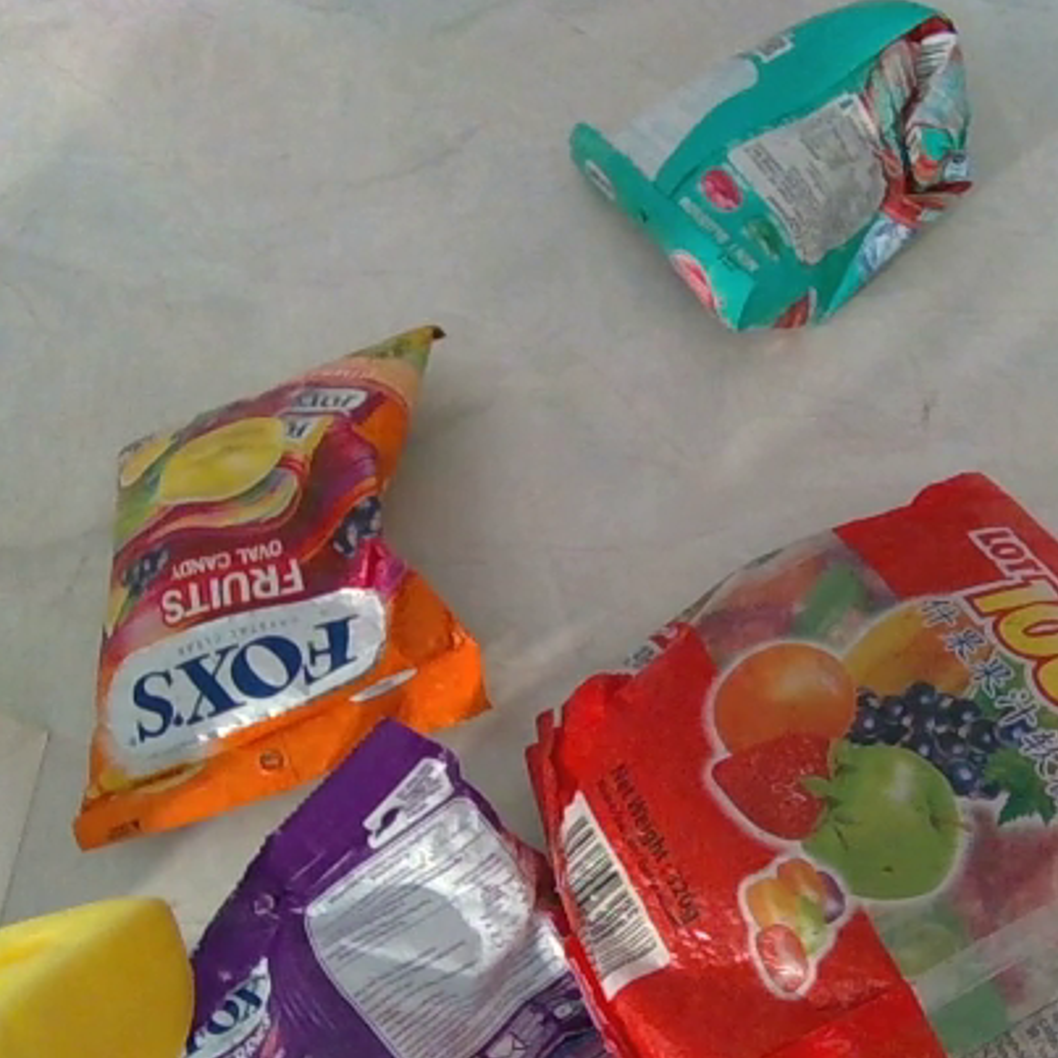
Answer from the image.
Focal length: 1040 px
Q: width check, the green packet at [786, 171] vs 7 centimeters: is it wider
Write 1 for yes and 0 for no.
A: 1
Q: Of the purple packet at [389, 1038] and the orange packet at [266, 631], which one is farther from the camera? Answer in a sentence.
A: The orange packet is further.
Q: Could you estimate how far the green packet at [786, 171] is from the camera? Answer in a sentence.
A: I'd say 35.4 centimeters.
